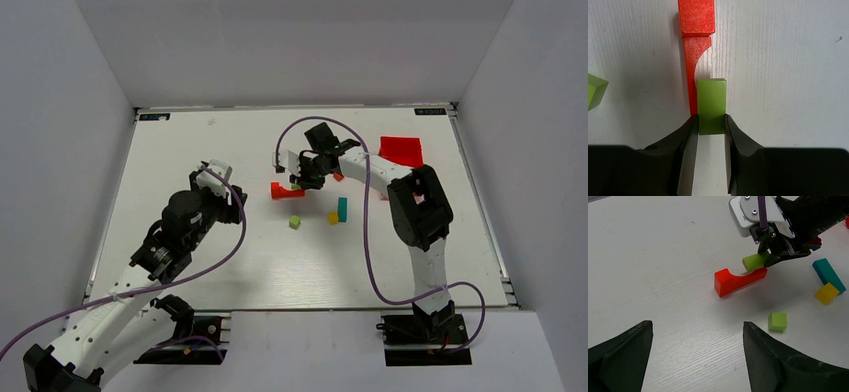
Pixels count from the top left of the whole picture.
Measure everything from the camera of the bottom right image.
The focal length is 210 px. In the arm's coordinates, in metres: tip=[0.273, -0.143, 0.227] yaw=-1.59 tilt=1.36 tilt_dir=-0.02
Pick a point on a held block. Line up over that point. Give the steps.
Held block: at (755, 261)
Where the gripper would land: (700, 374)
Gap right in the picture ≈ 0.094 m
Gap up in the picture ≈ 0.185 m
Picture right, in the arm's axes = (cos(yaw), sin(yaw)) = (cos(-1.59), sin(-1.59)) = (-0.019, -1.000)
Picture up, in the arm's axes = (-sin(yaw), cos(yaw)) = (1.000, -0.019)
Move = gap right * picture right + gap up * picture up = 0.094 * (-0.019, -1.000) + 0.185 * (1.000, -0.019) = (0.183, -0.098) m
Goal = tip + move = (0.273, -0.143) + (0.183, -0.098) = (0.456, -0.241) m
Length of the move = sqrt(0.183^2 + (-0.098)^2) = 0.208 m
Lined up before moving (within 0.02 m)? 0.208 >= 0.02, so no
